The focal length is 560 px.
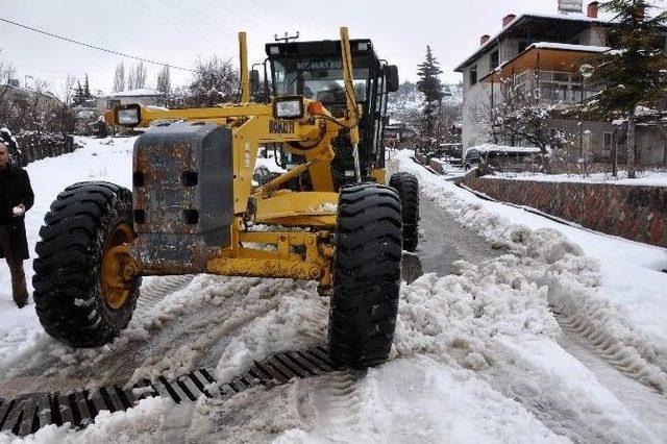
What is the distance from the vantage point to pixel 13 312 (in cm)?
471

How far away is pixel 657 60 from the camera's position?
13.8m

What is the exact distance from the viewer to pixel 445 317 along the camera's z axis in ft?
13.4

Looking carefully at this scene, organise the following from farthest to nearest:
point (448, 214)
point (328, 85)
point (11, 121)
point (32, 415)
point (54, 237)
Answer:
point (11, 121), point (448, 214), point (328, 85), point (54, 237), point (32, 415)

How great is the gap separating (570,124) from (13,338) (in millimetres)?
26977

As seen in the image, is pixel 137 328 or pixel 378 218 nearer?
pixel 378 218

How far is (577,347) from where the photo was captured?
4004mm

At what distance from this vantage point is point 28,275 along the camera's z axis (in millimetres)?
5742

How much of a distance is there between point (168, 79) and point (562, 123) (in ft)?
131

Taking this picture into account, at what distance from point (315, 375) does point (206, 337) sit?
3.51 ft

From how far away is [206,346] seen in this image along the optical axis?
3959 mm

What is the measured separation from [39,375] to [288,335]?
1.62 m

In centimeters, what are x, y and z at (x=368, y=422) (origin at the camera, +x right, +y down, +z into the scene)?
(17, 99, 274)

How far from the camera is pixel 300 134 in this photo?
4.55 m

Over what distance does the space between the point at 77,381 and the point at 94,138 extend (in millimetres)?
31766

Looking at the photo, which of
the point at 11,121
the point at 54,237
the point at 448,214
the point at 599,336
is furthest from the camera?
the point at 11,121

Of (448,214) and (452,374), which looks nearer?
(452,374)

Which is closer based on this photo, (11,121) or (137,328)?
(137,328)

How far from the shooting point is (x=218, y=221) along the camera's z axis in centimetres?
340

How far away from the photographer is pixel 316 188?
6.24m

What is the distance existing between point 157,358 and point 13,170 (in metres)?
2.72

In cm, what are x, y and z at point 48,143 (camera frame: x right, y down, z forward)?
(-1055, -291, 2061)

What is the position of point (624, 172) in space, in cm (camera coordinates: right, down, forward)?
(769, -131, 1470)
